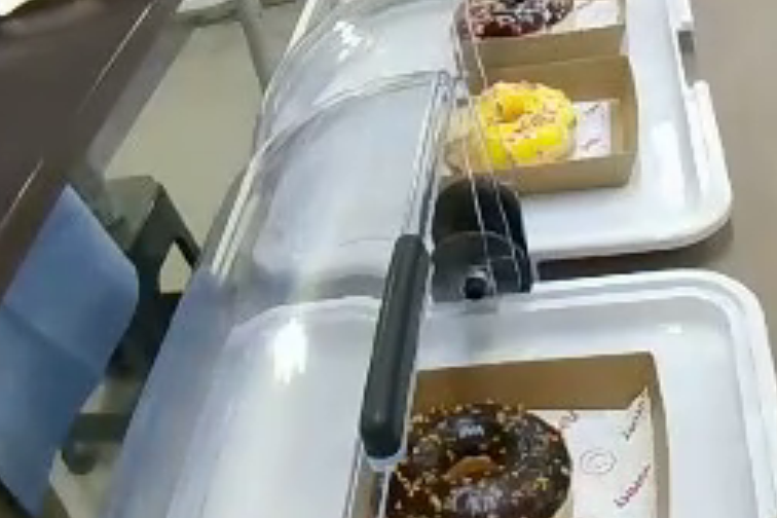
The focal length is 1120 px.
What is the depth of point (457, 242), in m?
0.595
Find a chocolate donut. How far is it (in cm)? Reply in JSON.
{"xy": [482, 473], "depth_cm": 51.9}
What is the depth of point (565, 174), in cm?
71.2
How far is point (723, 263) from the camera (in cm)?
66.6
